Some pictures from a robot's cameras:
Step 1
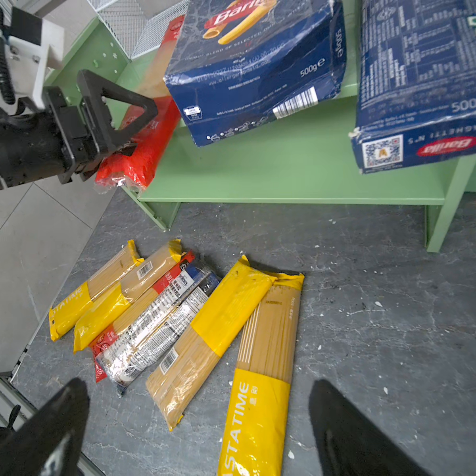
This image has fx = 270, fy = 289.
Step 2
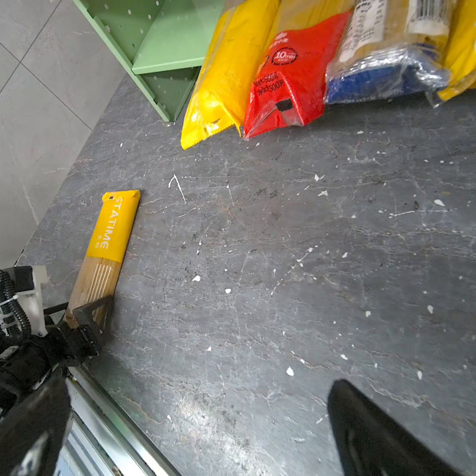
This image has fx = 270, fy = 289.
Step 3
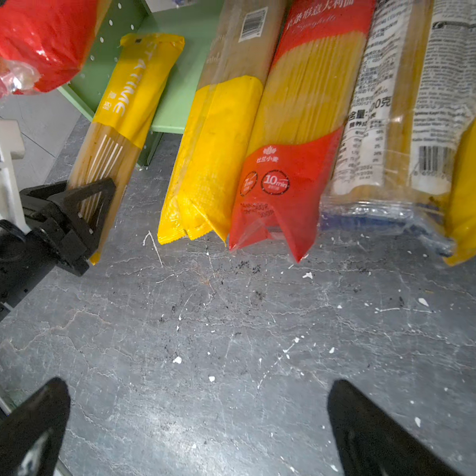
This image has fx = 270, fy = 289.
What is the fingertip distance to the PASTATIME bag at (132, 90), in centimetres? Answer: 30.4
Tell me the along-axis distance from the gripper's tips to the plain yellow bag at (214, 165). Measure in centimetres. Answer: 17.8
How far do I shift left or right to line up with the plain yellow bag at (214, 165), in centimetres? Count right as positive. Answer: +1.6
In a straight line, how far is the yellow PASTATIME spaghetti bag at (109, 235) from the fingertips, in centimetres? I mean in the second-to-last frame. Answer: 41.1
